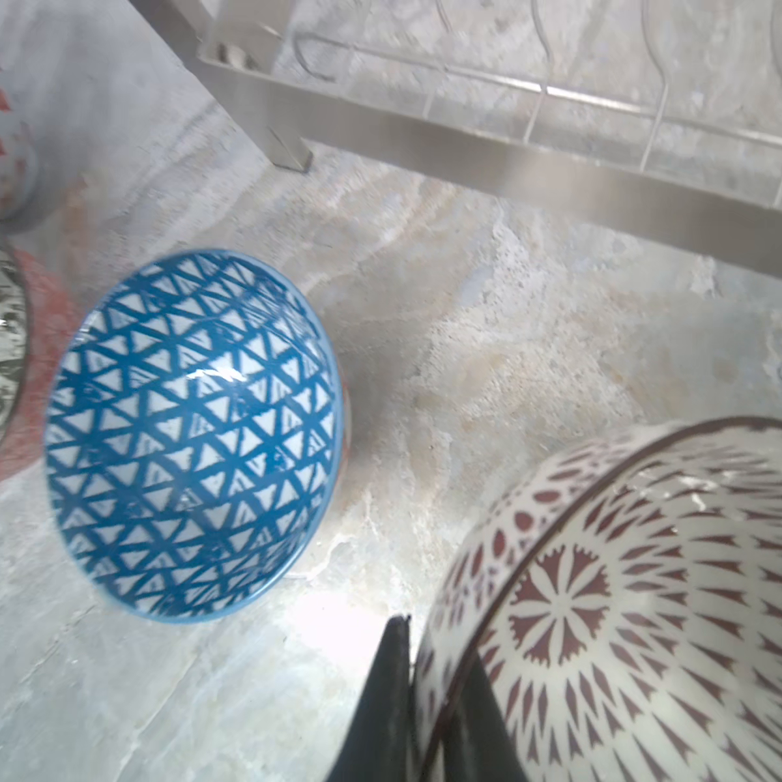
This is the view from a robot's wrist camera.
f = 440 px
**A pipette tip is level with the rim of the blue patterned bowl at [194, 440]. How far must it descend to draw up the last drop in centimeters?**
4.7

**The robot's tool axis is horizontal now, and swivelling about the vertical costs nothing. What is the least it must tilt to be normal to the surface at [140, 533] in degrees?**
17

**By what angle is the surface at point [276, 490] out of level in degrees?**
19

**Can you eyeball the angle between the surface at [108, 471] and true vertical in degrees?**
14

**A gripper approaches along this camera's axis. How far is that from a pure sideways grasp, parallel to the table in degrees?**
70

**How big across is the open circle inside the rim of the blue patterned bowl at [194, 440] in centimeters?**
11.2

